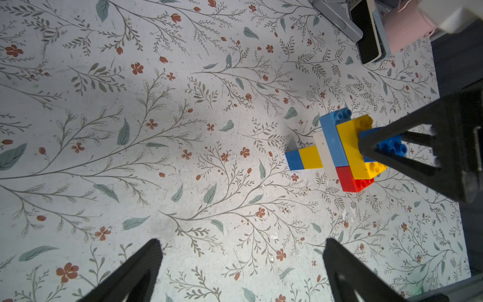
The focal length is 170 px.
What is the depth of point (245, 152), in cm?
28.3
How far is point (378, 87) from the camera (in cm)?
42.9
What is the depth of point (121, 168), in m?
0.22
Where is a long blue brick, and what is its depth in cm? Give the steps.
Pixel: (294, 159)
Endpoints: (291, 151), (297, 169)
Size in pixels = √((297 − 291)² + (169 − 151)²) = 19 px
Physical size ≈ 3.1 cm
Distance = focal length × physical size ÷ size in pixels = 170 × 3.1 ÷ 19 = 27.7 cm
